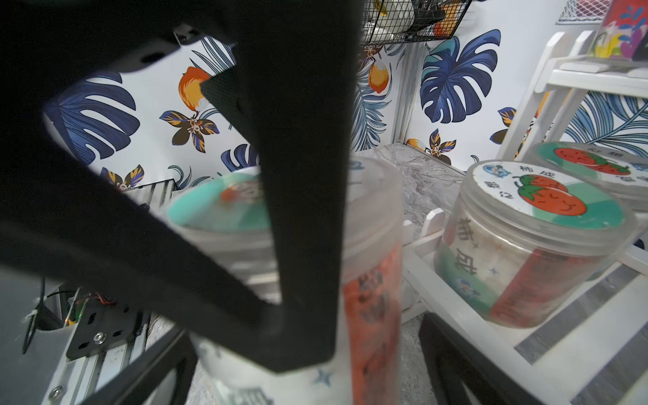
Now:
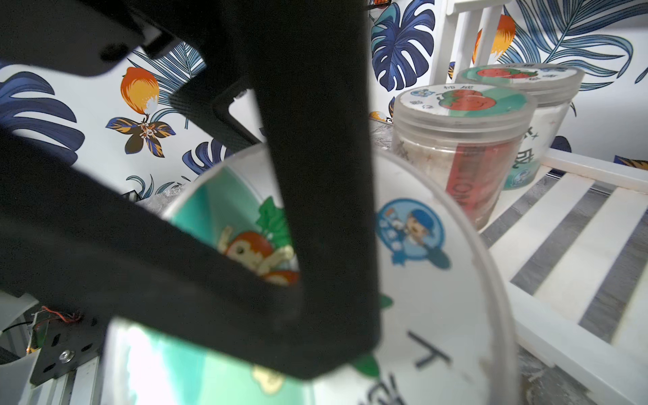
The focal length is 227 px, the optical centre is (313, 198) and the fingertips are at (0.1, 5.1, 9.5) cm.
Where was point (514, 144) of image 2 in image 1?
[600, 260]
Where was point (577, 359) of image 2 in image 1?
out of view
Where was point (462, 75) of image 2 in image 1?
[537, 151]
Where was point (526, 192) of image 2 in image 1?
[599, 282]
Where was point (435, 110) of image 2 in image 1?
[516, 203]
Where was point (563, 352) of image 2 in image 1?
out of view
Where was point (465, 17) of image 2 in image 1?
[551, 94]
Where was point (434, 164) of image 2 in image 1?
[504, 256]
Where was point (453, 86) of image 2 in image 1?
[530, 169]
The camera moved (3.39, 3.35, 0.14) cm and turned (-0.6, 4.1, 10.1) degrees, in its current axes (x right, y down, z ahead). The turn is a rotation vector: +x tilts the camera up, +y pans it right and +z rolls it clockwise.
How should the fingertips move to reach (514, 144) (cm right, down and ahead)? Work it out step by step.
Same point in image 1: (600, 260)
Lens distortion: small, but non-square pixels can throw off triangulation
Depth by eye ≈ 14.1 cm
Right of the camera ≈ 12.5 cm
Down from the camera ≈ -3.1 cm
From the fingertips = (right, down, depth) − fingertips = (12.5, -3.1, 14.1) − (0.1, 5.1, 9.5) = (12.4, -8.2, 4.6) cm
Is that point where the fingertips would close? no
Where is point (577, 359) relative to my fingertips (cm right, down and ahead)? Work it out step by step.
Same point in image 1: out of view, so can't triangulate
Depth by eye ≈ 10.2 cm
Right of the camera ≈ 11.9 cm
Down from the camera ≈ 6.8 cm
From the fingertips = (right, down, depth) − fingertips = (11.9, 6.8, 10.2) − (0.1, 5.1, 9.5) = (11.8, 1.7, 0.7) cm
Is that point where the fingertips would close? no
